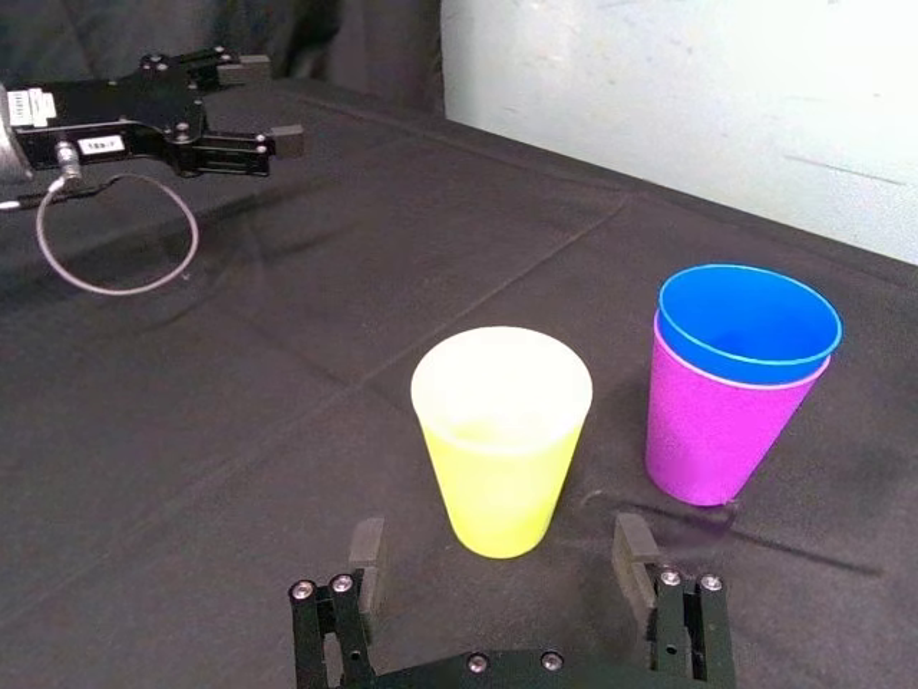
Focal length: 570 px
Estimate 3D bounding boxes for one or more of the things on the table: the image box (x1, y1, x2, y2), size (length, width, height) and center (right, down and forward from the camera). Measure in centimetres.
- pink cup: [645, 319, 829, 505]; [5.8, 1.9, 8.0]; [10.0, 4.1, 22.9] cm
- yellow cup: [412, 327, 592, 558]; [6.1, 6.1, 8.4]; [1.7, 4.6, 22.6] cm

